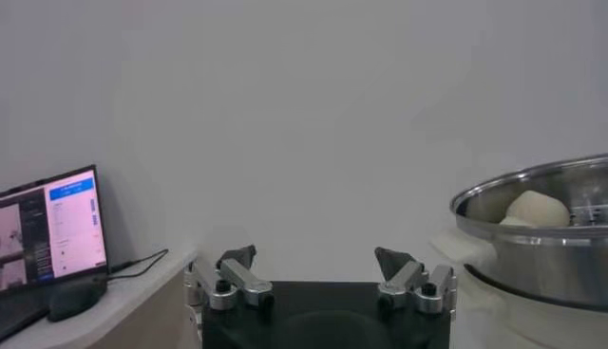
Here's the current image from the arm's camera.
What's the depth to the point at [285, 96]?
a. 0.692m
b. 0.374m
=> a
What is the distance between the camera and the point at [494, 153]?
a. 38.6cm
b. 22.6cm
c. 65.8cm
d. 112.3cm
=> c
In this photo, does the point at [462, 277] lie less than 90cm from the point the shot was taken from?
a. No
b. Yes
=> b
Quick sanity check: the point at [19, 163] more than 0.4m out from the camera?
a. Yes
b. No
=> a
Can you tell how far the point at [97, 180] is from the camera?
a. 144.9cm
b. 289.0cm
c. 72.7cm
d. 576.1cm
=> c
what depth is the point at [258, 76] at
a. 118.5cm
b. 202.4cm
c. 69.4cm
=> c
